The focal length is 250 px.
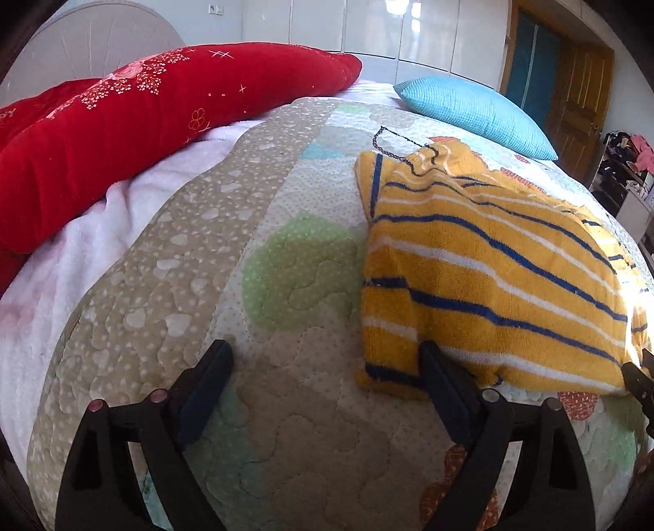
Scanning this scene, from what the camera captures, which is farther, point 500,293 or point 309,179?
point 309,179

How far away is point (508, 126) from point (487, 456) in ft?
2.087

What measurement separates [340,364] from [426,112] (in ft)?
1.831

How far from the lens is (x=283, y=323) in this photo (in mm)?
116

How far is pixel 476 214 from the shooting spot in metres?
0.119

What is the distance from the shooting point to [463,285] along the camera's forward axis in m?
0.100

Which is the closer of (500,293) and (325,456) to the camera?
(325,456)

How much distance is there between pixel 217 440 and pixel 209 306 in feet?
0.222

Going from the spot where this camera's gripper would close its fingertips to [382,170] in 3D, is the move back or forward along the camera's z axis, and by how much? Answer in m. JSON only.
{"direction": "forward", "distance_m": 0.051}

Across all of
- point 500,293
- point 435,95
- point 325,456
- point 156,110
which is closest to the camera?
point 325,456

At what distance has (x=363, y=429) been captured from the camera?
83mm

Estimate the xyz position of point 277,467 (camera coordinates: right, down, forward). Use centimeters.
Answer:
(-1.7, 7.1, 6.9)

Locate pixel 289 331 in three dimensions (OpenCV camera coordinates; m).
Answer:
(-0.017, 0.028, 0.113)

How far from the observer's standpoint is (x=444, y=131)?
0.386 metres

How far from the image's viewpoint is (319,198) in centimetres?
19.2

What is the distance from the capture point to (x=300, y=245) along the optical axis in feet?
0.506

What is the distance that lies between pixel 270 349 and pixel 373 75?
208.4 cm

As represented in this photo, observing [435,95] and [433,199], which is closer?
[433,199]

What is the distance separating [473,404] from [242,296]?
11.4 centimetres

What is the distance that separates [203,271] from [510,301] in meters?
0.166

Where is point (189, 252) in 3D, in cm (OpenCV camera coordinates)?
(-8.7, -1.2, 14.3)

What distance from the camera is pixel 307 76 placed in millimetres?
439

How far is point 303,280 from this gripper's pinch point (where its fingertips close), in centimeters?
3.3

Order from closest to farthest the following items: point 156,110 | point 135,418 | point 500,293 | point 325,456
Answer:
point 135,418 < point 325,456 < point 500,293 < point 156,110

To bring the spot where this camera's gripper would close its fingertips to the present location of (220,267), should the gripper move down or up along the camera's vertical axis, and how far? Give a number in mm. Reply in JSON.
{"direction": "up", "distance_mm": 37}

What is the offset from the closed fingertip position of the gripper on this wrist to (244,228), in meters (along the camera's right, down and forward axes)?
(-0.054, -0.064, 0.031)

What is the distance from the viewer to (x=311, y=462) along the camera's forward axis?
7.2 centimetres
